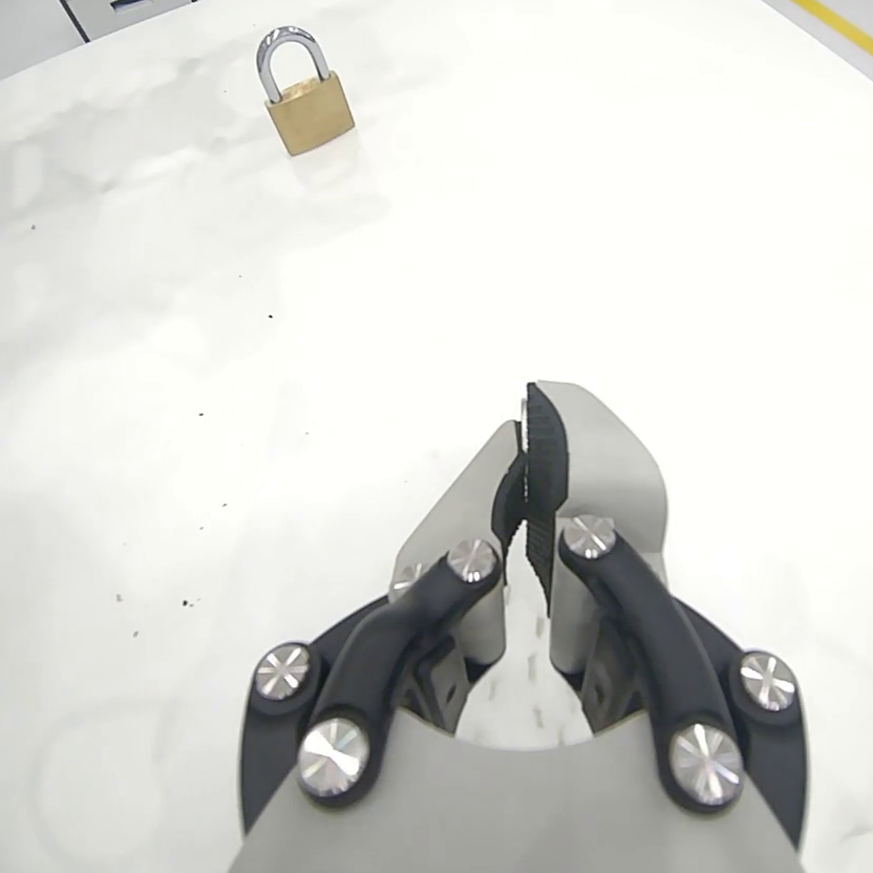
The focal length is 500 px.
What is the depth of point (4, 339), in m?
0.254
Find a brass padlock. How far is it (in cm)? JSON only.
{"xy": [312, 110], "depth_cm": 28.9}
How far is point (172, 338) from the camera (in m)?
0.247
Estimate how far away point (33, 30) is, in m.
1.861
